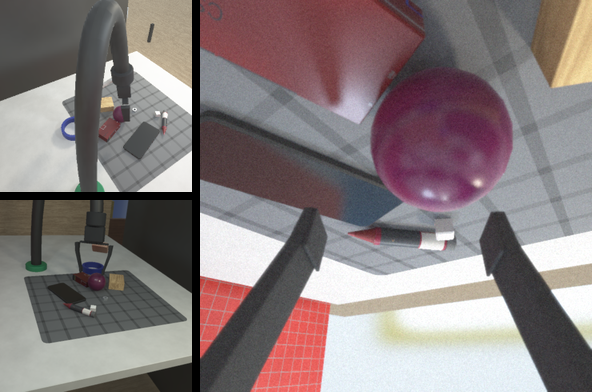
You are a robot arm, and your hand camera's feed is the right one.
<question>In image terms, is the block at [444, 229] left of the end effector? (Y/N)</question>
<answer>N</answer>
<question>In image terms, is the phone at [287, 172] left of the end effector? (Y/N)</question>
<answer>Y</answer>
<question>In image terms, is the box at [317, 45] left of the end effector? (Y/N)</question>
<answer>Y</answer>
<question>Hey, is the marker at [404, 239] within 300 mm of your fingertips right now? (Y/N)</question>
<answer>Y</answer>
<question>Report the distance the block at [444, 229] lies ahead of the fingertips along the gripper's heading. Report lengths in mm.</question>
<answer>Roughly 79 mm</answer>
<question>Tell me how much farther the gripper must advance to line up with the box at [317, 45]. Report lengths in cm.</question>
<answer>Roughly 3.4 cm</answer>
